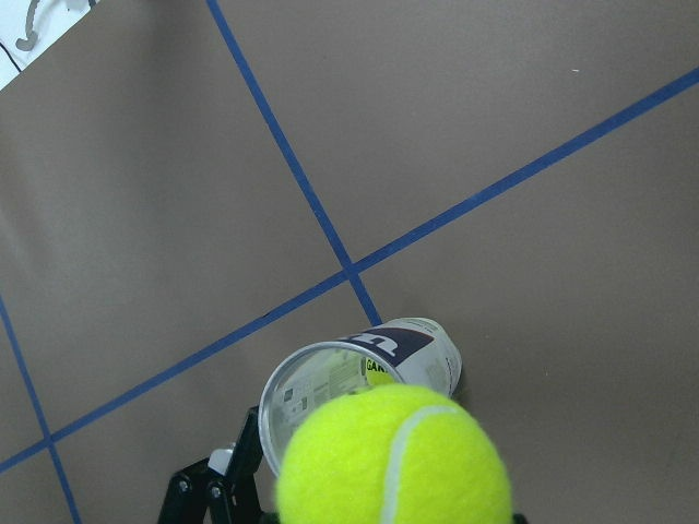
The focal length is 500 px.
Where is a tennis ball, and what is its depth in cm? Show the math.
Location: (391, 453)
Edge pixels: (285, 454), (497, 454)
Apparent size = 497 - 285 = 212 px
Real size ≈ 6.0 cm
Distance = focal length · real size / apparent size = 500 · 6.0 / 212 = 14.2 cm
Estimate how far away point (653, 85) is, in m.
0.38
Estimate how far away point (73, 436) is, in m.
0.55
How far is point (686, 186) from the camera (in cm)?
36.8
